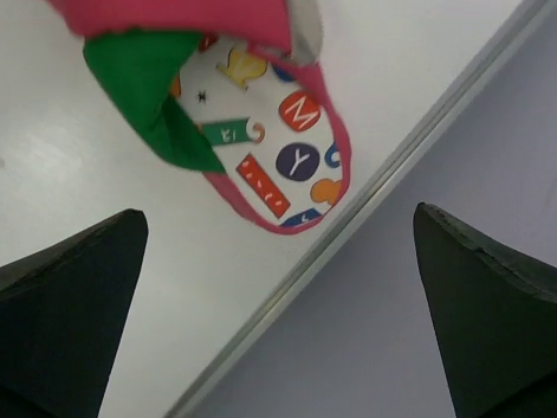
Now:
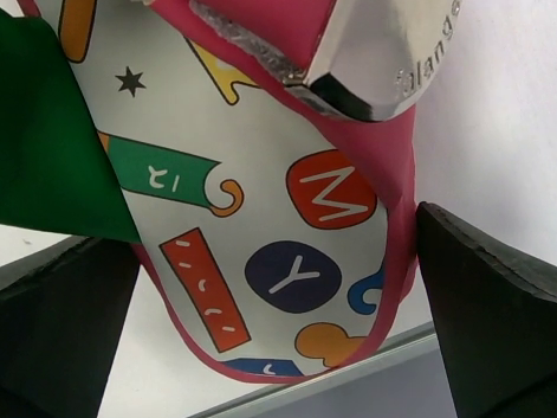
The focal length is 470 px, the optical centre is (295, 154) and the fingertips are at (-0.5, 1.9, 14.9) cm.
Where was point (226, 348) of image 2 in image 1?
[281, 215]
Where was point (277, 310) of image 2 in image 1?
[297, 183]
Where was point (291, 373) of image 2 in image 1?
[315, 216]
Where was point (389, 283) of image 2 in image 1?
[341, 146]
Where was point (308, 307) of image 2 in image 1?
[310, 175]
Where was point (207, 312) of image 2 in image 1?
[266, 197]
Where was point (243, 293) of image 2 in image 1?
[279, 180]
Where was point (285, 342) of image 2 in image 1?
[307, 199]
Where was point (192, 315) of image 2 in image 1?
[259, 203]
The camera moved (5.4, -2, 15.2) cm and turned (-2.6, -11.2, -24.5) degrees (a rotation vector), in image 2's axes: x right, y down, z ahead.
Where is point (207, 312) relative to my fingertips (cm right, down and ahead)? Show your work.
Same point in image 1: (266, 197)
Lens distortion: small
With the camera's turn undone = (266, 197) rotated by (2.6, 11.2, 24.5) degrees = (345, 180)
Parallax in x = 345 - 207 = 138 px
Pixels from centre = 345 - 295 = 50 px
Depth = (focal length × move right - pixels from centre × move ahead) / parallax = (470 × 5.4 - 50 × 15.2) / 138 = (2538 - 760) / 138 = 1778 / 138 = 12.9 cm
Right of the camera = (x - centre x) × depth / focal length = (207 - 295) × 12.9 / 470 = -2.4 cm
Down from the camera = (y - centre y) × depth / focal length = (312 - 154) × 12.9 / 470 = 4.3 cm
Offset = (right, down, depth) - fingertips = (-2.4, 4.3, 12.9) - (-0.5, 1.9, 14.9) = (-1.9, 2.4, -2.0) cm
Would the fingertips close on that exact spot? maybe
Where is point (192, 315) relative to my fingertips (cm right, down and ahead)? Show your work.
Same point in image 1: (259, 203)
Lens distortion: small
With the camera's turn undone = (259, 203) rotated by (2.6, 11.2, 24.5) degrees = (336, 182)
Parallax in x = 336 - 192 = 144 px
Pixels from centre = 336 - 295 = 41 px
Depth = (focal length × move right - pixels from centre × move ahead) / parallax = (470 × 5.4 - 41 × 15.2) / 144 = (2538 - 623.2) / 144 = 1914.8 / 144 = 13.3 cm
Right of the camera = (x - centre x) × depth / focal length = (192 - 295) × 13.3 / 470 = -2.9 cm
Down from the camera = (y - centre y) × depth / focal length = (315 - 154) × 13.3 / 470 = 4.6 cm
Offset = (right, down, depth) - fingertips = (-2.9, 4.6, 13.3) - (-0.5, 1.9, 14.9) = (-2.4, 2.7, -1.6) cm
Would the fingertips close on that exact spot? maybe
